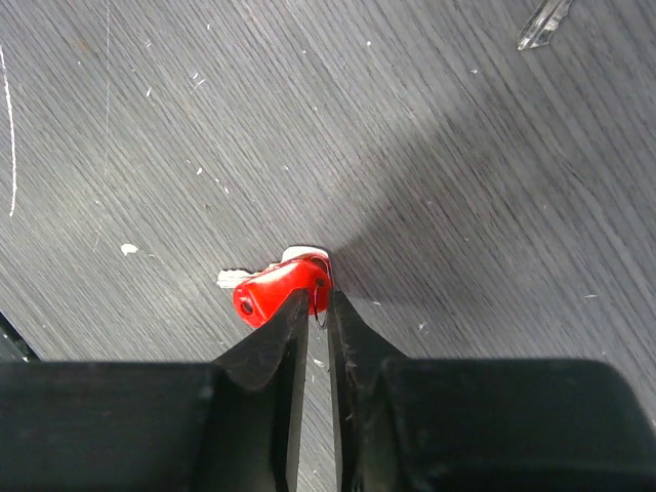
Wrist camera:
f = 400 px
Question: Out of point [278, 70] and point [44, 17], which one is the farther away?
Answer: Point [44, 17]

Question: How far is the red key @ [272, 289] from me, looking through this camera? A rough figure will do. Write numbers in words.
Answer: Sixteen centimetres

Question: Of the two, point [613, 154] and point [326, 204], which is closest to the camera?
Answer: Point [613, 154]

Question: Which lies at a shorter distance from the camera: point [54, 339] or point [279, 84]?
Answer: Point [279, 84]

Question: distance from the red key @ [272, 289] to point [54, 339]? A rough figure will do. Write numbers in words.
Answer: Fifteen centimetres

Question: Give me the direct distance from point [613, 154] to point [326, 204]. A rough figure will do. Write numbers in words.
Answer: Nine centimetres

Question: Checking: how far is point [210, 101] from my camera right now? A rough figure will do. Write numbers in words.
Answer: Fifteen centimetres

